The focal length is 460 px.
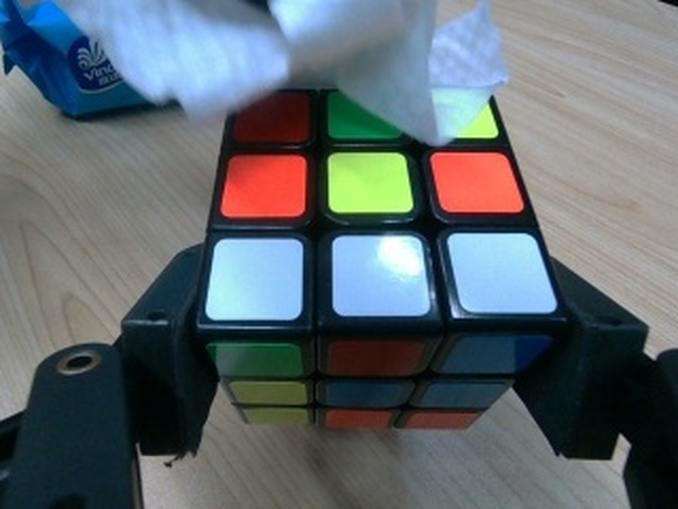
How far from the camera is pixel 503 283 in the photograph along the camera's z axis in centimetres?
6.8

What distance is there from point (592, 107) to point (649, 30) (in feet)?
0.433

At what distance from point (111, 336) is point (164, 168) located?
9.2 cm

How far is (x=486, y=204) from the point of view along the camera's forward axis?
7.3 centimetres

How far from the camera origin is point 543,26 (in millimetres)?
344

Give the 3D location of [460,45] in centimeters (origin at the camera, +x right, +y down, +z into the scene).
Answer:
(2.5, -4.3, 9.6)

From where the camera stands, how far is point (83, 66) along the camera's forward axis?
0.211m

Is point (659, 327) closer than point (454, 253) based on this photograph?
No

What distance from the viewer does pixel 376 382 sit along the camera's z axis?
7.8 cm

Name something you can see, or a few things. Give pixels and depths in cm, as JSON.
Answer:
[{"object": "wipe", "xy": [342, 47], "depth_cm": 6.3}]

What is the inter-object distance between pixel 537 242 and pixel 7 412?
0.527ft

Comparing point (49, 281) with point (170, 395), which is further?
point (49, 281)

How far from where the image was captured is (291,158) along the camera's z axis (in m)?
0.081

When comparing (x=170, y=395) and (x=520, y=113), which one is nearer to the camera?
(x=170, y=395)

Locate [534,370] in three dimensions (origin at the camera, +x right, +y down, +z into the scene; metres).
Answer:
(0.033, 0.019, 0.078)

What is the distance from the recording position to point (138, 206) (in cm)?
20.1

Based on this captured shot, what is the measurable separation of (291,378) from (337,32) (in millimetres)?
52

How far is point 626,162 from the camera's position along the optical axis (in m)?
0.245
